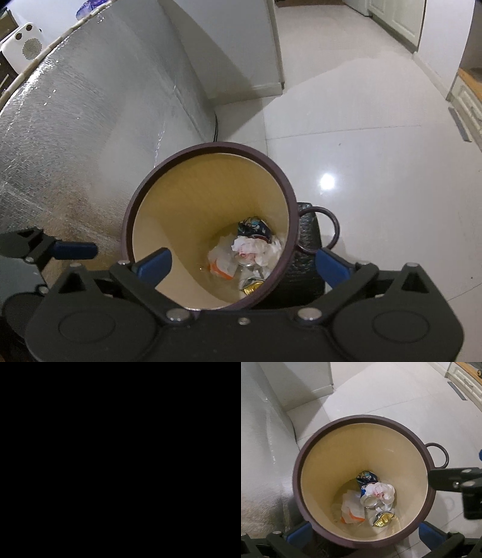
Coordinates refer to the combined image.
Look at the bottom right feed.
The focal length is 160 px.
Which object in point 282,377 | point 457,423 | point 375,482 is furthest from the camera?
point 457,423

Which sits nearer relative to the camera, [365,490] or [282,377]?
[365,490]

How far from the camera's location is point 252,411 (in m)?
0.388

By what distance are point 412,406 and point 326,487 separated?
897 millimetres

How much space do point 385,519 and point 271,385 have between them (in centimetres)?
97.1

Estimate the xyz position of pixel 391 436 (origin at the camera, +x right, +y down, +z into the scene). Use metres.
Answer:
(0.063, -0.051, 0.337)

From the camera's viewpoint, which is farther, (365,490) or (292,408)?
(292,408)

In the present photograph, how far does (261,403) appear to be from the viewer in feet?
1.622

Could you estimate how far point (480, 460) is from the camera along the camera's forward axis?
858 millimetres

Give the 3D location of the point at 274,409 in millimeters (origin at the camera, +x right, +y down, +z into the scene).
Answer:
(-392, -243, 635)

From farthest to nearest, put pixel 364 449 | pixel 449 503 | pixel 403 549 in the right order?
pixel 449 503 → pixel 403 549 → pixel 364 449

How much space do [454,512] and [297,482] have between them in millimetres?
777

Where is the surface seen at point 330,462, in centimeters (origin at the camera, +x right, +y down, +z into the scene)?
(-7.2, 0.5, 37.5)

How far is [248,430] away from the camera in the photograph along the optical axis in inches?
12.91

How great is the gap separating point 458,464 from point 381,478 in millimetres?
627

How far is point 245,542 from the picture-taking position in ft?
0.220

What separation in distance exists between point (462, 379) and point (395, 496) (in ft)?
4.405

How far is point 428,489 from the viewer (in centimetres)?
25.9

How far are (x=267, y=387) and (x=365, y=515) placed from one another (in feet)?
2.378

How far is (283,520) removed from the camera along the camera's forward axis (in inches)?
13.04

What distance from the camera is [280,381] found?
0.829 meters

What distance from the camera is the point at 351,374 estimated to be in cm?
121.6

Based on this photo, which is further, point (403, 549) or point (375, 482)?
point (403, 549)
